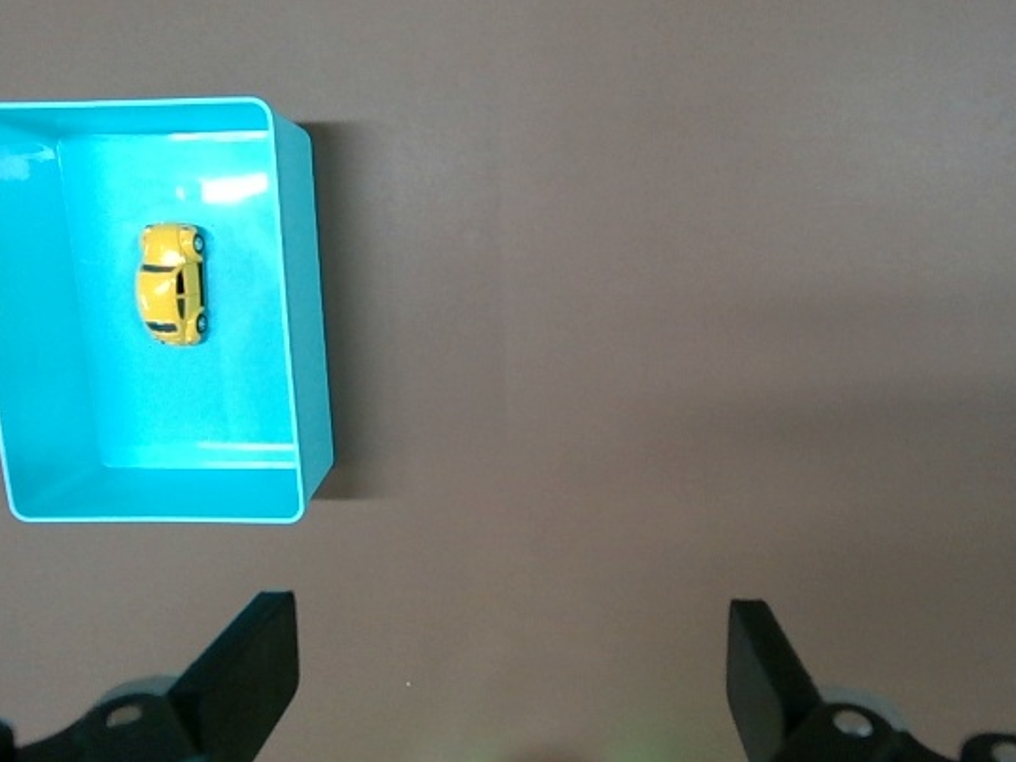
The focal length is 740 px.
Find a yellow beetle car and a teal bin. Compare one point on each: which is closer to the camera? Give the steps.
Yellow beetle car: at (169, 288), depth ≈ 61.1 cm
Teal bin: at (123, 426), depth ≈ 67.4 cm
Depths: 61.1 < 67.4
Closer: yellow beetle car
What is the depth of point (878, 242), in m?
0.622
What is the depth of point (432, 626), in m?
0.702
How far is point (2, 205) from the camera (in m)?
0.582
